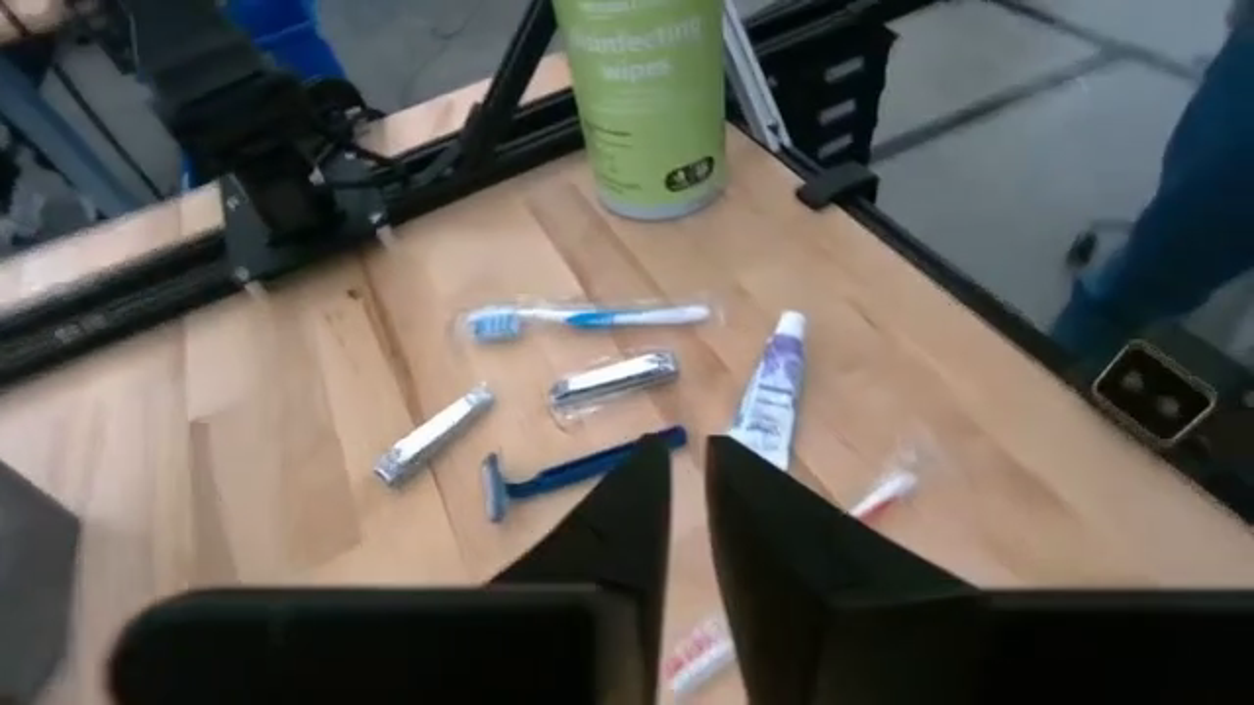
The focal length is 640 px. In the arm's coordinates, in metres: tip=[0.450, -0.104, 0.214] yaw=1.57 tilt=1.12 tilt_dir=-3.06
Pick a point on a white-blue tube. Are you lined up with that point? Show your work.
White-blue tube: at (765, 423)
Going straight down, the gripper lands: below the picture
Offset right in the picture: about 0.031 m
Offset up in the picture: about 0.155 m
Picture right, in the arm's axes = (cos(yaw), sin(yaw)) = (cos(1.57), sin(1.57)) = (0.001, 1.000)
Picture up, in the arm's axes = (-sin(yaw), cos(yaw)) = (-1.000, 0.001)
Move = offset right * picture right + offset up * picture up = 0.031 * (0.001, 1.000) + 0.155 * (-1.000, 0.001) = (-0.155, 0.031) m
Goal = tip + move = (0.450, -0.104) + (-0.155, 0.031) = (0.295, -0.073) m
Length of the move = sqrt((-0.155)^2 + 0.031^2) = 0.158 m
Lined up (within 0.02 m)? 0.158 >= 0.02, so no
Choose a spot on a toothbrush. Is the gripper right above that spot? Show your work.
Toothbrush: at (494, 324)
Going straight down, the gripper lands: below the picture
Offset right in the picture: about -0.136 m
Offset up in the picture: about 0.251 m
Picture right, in the arm's axes = (cos(yaw), sin(yaw)) = (cos(1.57), sin(1.57)) = (0.001, 1.000)
Picture up, in the arm's axes = (-sin(yaw), cos(yaw)) = (-1.000, 0.001)
Move = offset right * picture right + offset up * picture up = -0.136 * (0.001, 1.000) + 0.251 * (-1.000, 0.001) = (-0.251, -0.136) m
Goal = tip + move = (0.450, -0.104) + (-0.251, -0.136) = (0.199, -0.240) m
Length of the move = sqrt((-0.251)^2 + (-0.136)^2) = 0.285 m
Lined up (within 0.02 m)? 0.285 >= 0.02, so no
